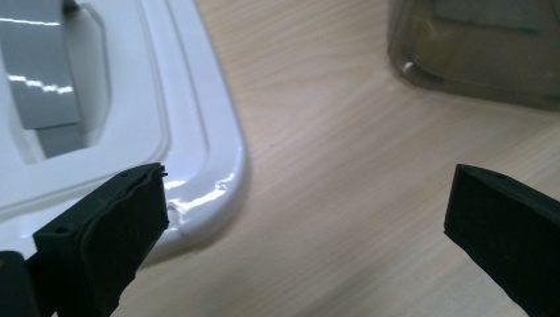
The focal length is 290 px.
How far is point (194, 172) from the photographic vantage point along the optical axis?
0.132 m

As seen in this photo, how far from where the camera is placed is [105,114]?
0.507 ft

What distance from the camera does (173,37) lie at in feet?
0.610

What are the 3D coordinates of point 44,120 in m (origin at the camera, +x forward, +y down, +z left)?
(0.132, -0.018, 0.109)

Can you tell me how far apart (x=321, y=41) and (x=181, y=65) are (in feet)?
0.304

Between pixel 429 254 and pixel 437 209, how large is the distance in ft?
0.074

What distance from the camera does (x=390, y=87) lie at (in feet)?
0.569

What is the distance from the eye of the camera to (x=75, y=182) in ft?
0.448

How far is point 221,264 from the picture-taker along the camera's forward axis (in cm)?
12.4

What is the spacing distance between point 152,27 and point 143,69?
0.136ft

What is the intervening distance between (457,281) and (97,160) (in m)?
0.176

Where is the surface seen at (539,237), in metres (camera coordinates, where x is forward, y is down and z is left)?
(0.060, 0.017, -0.055)

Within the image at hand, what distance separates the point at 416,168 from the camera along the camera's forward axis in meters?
0.147

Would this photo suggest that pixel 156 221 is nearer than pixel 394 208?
Yes

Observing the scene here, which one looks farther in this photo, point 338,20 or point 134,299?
point 338,20

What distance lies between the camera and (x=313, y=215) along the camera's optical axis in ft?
0.442

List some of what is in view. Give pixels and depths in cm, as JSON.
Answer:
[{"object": "box", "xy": [476, 60], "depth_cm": 17.5}]

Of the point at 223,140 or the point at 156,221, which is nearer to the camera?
the point at 156,221
